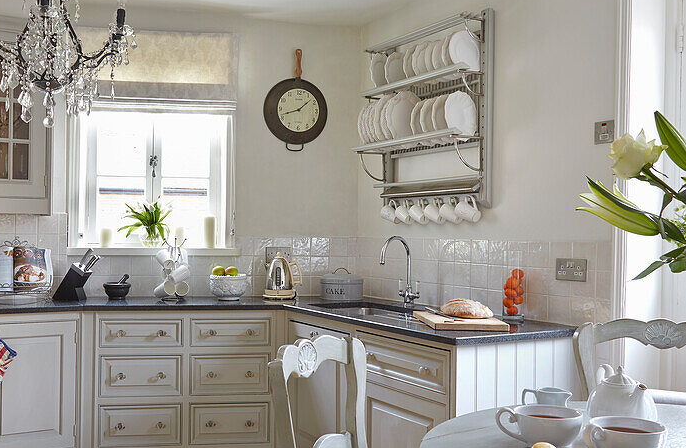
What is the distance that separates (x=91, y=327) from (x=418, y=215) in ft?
5.99

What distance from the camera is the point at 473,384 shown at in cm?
287

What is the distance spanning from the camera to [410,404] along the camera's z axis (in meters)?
3.05

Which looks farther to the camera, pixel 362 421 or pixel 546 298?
pixel 546 298

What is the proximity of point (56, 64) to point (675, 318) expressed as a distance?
2558 millimetres

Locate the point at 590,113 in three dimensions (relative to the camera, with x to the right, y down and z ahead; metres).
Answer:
(1.02, -0.46, 3.22)

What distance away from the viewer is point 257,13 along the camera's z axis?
14.6 feet

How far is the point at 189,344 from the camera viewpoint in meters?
3.84

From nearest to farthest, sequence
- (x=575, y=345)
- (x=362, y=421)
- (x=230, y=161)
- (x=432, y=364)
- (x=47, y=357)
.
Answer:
(x=362, y=421), (x=575, y=345), (x=432, y=364), (x=47, y=357), (x=230, y=161)

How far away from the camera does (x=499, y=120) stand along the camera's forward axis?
3665mm

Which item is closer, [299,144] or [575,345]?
[575,345]

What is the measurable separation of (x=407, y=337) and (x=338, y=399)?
2.13 ft

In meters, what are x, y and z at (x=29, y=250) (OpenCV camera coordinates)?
(-1.70, 0.14, 3.88)

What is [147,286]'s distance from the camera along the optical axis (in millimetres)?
4282

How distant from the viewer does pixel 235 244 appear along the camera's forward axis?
14.6ft

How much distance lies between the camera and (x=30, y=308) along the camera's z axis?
354cm

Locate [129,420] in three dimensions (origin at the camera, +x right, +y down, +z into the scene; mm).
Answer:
(-1109, 1023, 3750)

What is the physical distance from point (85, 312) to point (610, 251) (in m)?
2.48

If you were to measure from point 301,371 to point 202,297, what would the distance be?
2639mm

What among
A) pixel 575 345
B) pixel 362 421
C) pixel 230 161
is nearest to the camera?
pixel 362 421

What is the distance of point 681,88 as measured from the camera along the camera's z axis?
121 inches

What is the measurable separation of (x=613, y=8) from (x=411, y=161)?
1.43 meters

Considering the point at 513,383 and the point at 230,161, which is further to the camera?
the point at 230,161
